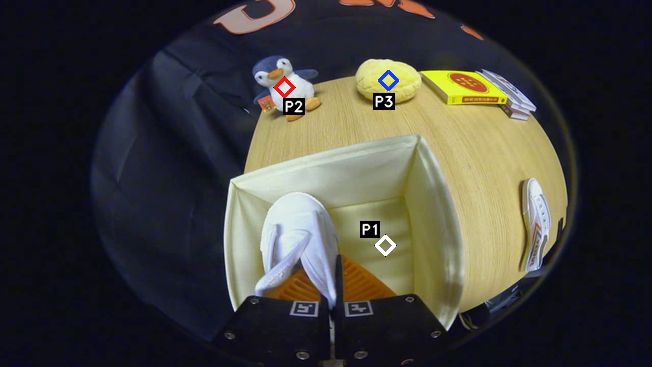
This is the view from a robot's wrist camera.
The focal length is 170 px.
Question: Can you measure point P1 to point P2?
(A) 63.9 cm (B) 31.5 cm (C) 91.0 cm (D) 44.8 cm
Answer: (D) 44.8 cm

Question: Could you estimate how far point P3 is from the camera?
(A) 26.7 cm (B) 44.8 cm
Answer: (A) 26.7 cm

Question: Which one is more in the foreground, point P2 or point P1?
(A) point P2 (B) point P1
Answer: (B) point P1

